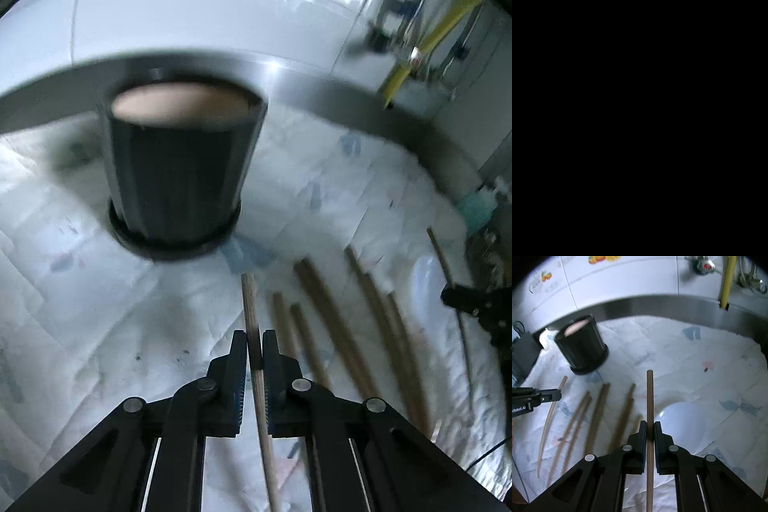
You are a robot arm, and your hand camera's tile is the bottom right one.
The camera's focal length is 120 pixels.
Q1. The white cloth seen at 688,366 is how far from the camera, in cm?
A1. Estimated at 22.8 centimetres.

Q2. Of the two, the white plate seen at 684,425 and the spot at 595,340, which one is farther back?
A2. The spot at 595,340 is the more distant one.

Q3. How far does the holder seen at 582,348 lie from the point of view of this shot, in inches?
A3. Around 8.7 inches.

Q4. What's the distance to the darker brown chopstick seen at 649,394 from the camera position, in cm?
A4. Around 14.1 centimetres.

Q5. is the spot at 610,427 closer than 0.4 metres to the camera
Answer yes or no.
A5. Yes.

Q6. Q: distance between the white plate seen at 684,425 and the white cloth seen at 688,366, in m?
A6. Close to 0.122 metres.

